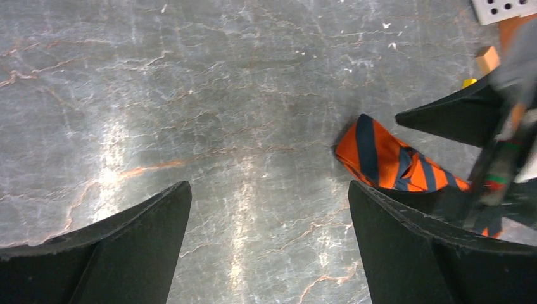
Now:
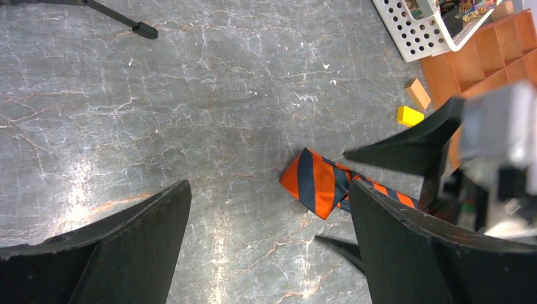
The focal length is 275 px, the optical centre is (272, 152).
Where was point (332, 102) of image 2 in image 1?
[389, 69]
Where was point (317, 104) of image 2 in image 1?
[372, 70]
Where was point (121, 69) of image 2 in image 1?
[153, 16]
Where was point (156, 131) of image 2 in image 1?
[190, 91]
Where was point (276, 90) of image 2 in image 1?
[326, 51]
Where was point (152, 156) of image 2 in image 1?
[185, 119]
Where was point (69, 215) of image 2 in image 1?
[97, 178]
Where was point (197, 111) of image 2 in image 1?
[237, 71]
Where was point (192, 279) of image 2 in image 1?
[222, 255]
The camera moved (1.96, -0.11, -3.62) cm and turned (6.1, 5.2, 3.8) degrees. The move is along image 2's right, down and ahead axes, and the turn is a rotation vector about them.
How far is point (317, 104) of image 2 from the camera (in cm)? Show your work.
Same point in image 1: (372, 70)
Lens distortion: small
With the camera's turn undone = (372, 70) rotated by (-6.1, -5.2, -3.8) degrees = (338, 98)
Parallax in x = 338 − 317 = 21 px
Pixels from centre = 338 − 272 = 66 px
Depth = (focal length × move right − pixels from centre × move ahead) / parallax = (275 × 1.96 − 66 × (-3.62)) / 21 = (539 − (-238.92)) / 21 = 777.92 / 21 = 37.0 cm
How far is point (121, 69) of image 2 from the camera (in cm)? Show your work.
Same point in image 1: (153, 16)
Lens distortion: small
With the camera's turn undone = (153, 16) rotated by (-6.1, -5.2, -3.8) degrees = (120, 54)
Parallax in y = 54 − 69 = -15 px
Pixels from centre = 54 − 152 = -98 px
Depth = (focal length × move down − pixels from centre × move ahead) / parallax = (275 × (-0.11) − (-98) × (-3.62)) / (-15) = (-30.25 − 354.76) / (-15) = -385.01 / (-15) = 25.7 cm
